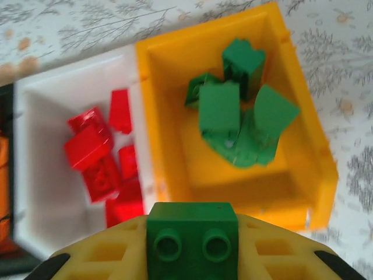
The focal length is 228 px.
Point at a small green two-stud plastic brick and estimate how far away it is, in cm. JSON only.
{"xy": [192, 236], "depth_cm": 7.6}
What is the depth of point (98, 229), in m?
0.24
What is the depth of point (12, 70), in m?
0.32
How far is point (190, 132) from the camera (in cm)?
24.5
